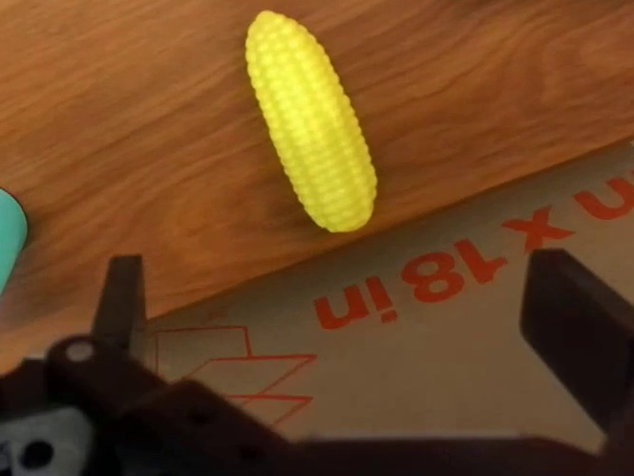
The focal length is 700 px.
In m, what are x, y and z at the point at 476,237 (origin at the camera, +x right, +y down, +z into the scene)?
(0.065, -0.001, 0.303)

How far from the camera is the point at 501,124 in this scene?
0.304m

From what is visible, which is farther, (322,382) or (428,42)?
(428,42)

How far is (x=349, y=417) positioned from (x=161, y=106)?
0.144 metres

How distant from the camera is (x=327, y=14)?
0.279m

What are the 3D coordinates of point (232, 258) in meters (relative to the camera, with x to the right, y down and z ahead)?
(-0.038, 0.009, 0.314)

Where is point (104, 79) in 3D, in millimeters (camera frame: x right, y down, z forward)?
(-88, -65, 278)

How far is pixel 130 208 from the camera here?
300mm

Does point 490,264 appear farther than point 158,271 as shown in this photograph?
No

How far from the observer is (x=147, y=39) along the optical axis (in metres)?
0.274

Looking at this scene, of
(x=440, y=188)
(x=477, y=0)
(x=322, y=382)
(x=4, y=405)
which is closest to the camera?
(x=4, y=405)

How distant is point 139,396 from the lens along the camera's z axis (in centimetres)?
9.8

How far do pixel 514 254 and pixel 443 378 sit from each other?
69mm

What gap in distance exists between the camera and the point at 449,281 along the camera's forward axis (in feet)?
0.939

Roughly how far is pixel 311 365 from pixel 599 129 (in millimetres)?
156

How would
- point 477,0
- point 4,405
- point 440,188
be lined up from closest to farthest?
1. point 4,405
2. point 477,0
3. point 440,188

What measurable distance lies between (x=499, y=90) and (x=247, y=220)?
0.117m

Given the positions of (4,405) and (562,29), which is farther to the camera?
(562,29)

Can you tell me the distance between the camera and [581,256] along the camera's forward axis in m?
0.279

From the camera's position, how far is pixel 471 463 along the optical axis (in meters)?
0.097

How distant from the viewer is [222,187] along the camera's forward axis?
0.988ft

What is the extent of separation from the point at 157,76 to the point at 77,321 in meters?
0.121

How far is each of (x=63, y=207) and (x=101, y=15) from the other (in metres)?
0.085
